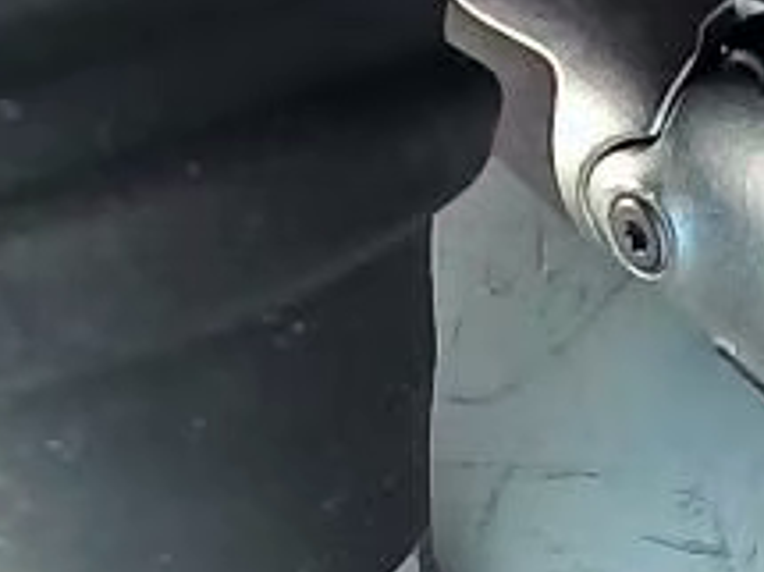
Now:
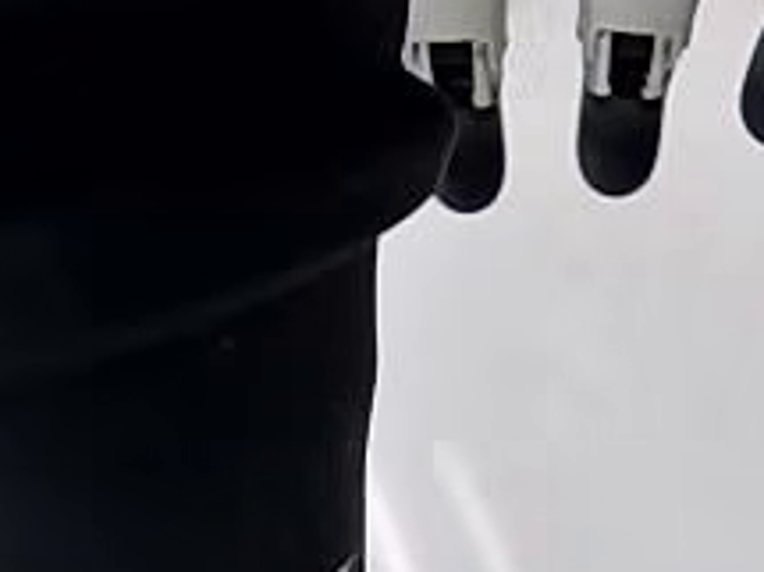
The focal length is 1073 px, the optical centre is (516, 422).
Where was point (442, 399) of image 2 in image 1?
hidden
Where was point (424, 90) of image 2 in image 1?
on the gripper
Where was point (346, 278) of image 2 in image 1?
on the gripper
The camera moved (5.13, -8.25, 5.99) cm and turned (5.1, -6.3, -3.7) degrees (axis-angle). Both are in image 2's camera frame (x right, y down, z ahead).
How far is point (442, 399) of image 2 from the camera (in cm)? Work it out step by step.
In image 1: hidden, so can't triangulate
Estimated depth ≈ 59.7 cm
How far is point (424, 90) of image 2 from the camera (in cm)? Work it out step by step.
In image 1: it moves with the camera, so can't triangulate
Estimated depth ≈ 6.1 cm
